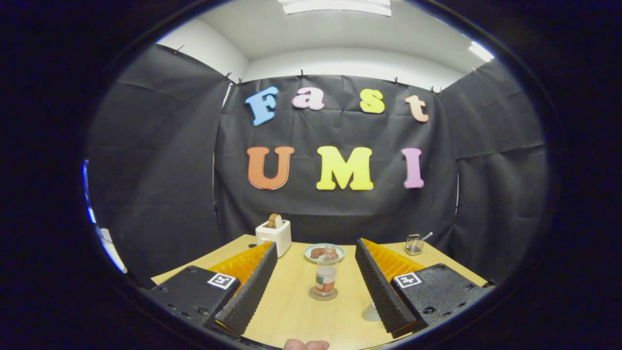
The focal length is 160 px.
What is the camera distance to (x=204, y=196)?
0.864 meters

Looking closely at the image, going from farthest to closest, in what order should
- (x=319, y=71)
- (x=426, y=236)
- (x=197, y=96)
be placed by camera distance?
(x=319, y=71) > (x=197, y=96) > (x=426, y=236)

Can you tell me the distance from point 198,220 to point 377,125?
1.401m

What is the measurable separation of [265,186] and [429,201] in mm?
1089

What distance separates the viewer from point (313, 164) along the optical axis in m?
0.949

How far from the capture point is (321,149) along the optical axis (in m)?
0.960

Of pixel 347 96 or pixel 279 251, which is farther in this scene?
pixel 347 96

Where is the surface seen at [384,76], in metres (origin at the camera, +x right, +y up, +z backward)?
(0.651, 1.136, -1.071)

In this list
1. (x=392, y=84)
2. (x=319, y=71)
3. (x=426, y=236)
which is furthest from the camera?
(x=319, y=71)

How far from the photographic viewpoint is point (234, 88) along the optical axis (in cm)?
106.4

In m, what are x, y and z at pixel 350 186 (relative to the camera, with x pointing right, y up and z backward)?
(0.206, -0.035, -0.920)

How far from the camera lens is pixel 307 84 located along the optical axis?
1.038 metres

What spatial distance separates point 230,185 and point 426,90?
74.79 inches

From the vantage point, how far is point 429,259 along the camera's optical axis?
1.716 ft

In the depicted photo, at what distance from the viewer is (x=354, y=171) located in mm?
931

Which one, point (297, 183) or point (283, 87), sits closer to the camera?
point (297, 183)

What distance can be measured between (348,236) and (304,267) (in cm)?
39.9

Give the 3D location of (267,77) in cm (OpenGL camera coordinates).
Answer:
(-46.1, 115.4, -117.8)

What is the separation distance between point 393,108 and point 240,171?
121.1 centimetres

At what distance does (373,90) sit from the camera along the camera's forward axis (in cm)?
100.0

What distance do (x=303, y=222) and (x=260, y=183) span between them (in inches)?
14.88

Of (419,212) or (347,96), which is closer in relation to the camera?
(419,212)

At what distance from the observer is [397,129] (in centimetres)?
95.3
